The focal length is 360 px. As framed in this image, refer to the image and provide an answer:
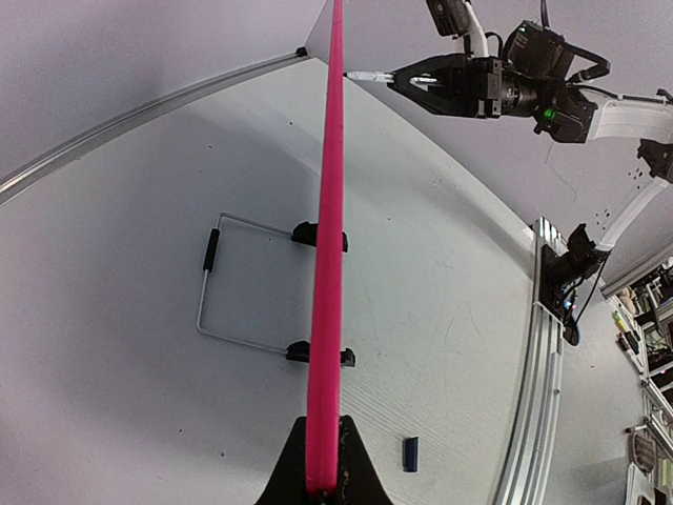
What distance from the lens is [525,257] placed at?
2.294 feet

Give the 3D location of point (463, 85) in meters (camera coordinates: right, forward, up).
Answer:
(0.138, 0.322, 0.163)

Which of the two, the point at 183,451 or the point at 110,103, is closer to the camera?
the point at 183,451

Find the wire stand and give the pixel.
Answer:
(210, 250)

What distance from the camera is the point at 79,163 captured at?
1.251 feet

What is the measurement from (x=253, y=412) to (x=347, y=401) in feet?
0.34

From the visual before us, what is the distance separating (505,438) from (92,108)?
0.75 m

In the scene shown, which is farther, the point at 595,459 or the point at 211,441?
the point at 595,459

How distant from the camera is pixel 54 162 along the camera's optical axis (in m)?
0.37

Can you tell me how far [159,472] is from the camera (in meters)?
0.25

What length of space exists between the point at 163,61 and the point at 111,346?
436 millimetres

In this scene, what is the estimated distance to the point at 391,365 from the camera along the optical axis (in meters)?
0.41

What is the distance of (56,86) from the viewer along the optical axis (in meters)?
0.33

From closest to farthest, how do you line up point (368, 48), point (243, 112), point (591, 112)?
point (591, 112), point (243, 112), point (368, 48)

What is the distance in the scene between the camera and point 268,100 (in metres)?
0.62

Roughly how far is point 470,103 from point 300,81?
0.48m

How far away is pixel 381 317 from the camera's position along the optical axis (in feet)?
1.47

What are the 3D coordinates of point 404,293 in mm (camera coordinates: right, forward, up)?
(107, 487, -64)
